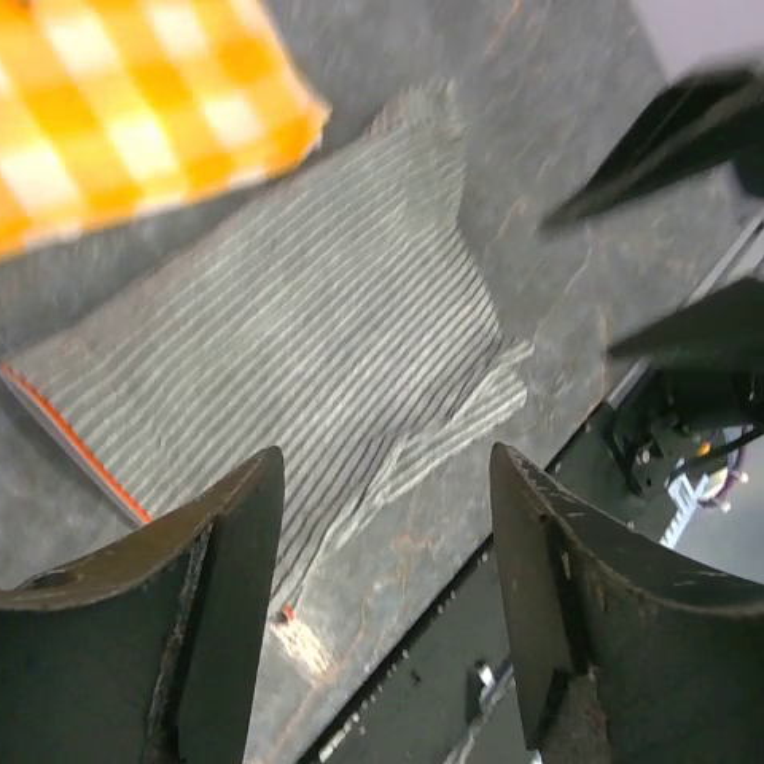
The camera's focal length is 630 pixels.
Relative to the gripper, the striped garment @ [325, 330] is on the left.
Counting only the direction the gripper points, the orange garment @ [38, 120] is ahead of the jaw tips by 17.6 cm.
Looking down the gripper's axis, the fingertips are behind the striped garment @ [325, 330] by 15.8 cm.
Lining my fingers up with the orange garment @ [38, 120] takes a sideways move of 15.0 cm to the left.
